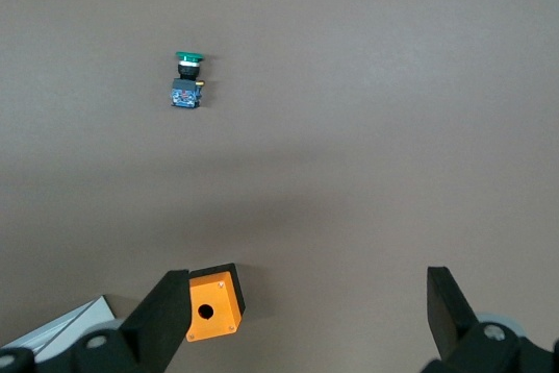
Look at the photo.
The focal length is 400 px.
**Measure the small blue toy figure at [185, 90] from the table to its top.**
2.9 cm

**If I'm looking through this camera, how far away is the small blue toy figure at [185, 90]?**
57.0 cm

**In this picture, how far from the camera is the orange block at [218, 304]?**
56.3 cm

